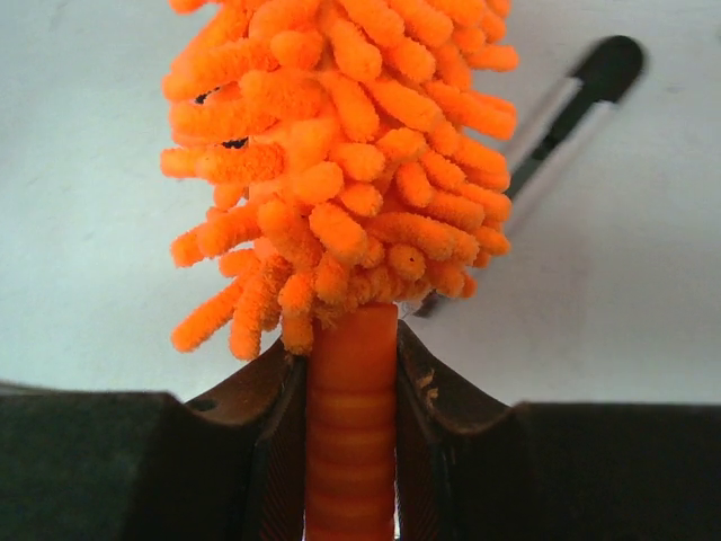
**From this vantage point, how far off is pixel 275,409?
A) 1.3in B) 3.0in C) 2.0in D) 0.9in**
B)

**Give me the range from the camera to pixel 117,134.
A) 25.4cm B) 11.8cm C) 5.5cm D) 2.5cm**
A)

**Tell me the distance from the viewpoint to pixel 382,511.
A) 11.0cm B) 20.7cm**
A)

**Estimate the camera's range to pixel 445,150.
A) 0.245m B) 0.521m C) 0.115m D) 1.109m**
C)

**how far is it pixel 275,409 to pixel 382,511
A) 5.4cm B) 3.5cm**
A)

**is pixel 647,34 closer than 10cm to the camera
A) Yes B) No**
B)

